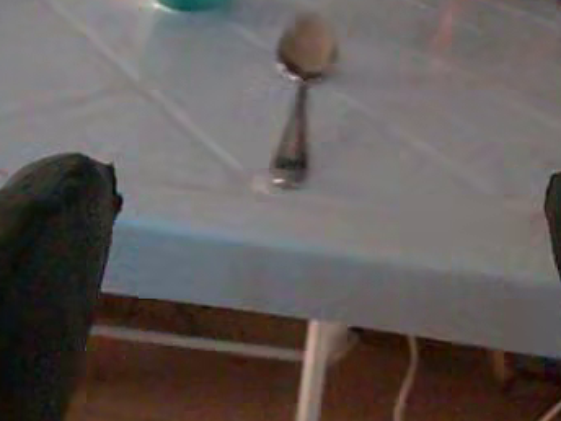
pixel (462, 273) range from camera: 26.8 cm
the spoon near (299, 110)/pixel (248, 188) closer to camera: pixel (248, 188)
pixel (281, 183) distance from lens: 30.0 cm
